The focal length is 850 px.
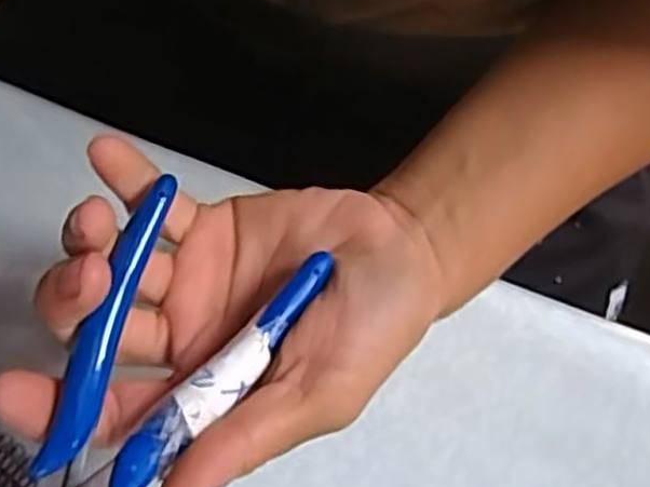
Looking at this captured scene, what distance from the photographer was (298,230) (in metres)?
0.283

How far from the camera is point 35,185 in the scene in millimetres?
340

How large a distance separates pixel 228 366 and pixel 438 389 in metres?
0.105

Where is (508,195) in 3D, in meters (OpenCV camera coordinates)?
(0.064, -0.017, 0.295)

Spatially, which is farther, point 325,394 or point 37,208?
point 37,208

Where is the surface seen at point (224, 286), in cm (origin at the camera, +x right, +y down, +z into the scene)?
(-3.3, 1.4, 28.1)

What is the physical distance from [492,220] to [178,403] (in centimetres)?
12.3

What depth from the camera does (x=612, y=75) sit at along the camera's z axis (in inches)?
11.54

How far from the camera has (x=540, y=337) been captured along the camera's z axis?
1.062 feet

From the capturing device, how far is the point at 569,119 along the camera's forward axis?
29.5cm

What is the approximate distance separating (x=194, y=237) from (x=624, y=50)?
6.42 inches

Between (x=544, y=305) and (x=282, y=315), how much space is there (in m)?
0.118

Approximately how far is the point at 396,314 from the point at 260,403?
0.160 ft

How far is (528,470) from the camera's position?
0.318m

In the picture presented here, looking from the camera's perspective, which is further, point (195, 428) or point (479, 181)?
point (479, 181)

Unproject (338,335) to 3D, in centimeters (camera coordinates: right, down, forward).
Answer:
(0.4, 2.7, 25.1)

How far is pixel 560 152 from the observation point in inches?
11.74

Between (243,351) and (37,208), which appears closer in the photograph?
(243,351)

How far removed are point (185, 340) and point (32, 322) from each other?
0.090 metres

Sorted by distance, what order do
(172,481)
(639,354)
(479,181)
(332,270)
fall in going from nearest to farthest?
(172,481) → (332,270) → (479,181) → (639,354)

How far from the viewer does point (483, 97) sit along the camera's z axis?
305 millimetres

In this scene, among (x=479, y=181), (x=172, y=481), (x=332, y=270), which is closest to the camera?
(x=172, y=481)

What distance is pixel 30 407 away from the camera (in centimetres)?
23.6
